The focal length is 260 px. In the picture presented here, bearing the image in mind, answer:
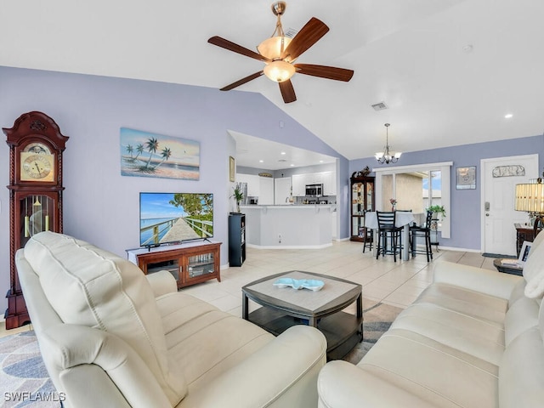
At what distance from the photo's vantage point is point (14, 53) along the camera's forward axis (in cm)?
240

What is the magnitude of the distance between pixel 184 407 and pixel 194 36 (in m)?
3.04

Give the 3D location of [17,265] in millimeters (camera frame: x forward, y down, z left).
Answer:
(1180, 283, 1169)

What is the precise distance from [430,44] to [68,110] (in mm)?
4450

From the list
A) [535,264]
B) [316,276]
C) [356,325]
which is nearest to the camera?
[535,264]

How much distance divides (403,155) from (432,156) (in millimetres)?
680

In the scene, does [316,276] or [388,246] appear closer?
[316,276]

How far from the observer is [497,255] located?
542 centimetres

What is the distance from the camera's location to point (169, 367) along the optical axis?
823mm

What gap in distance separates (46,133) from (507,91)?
619 cm

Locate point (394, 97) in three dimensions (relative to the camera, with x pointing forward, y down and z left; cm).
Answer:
(449, -186, -215)

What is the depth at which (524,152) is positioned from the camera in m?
5.25

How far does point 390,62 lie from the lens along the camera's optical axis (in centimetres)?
369

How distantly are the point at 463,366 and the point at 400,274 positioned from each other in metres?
3.19

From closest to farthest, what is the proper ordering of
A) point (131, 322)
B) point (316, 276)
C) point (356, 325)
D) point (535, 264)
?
point (131, 322) < point (535, 264) < point (356, 325) < point (316, 276)

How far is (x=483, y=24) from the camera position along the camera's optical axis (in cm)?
294

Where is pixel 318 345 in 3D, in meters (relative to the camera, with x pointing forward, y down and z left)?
(1.07, 0.59, -0.19)

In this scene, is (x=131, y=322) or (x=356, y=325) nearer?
(x=131, y=322)

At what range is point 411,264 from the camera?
461 centimetres

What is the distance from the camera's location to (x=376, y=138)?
6152 mm

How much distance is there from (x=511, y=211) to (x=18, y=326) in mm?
8020

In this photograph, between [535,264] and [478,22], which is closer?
[535,264]

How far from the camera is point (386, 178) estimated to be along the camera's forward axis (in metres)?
7.17
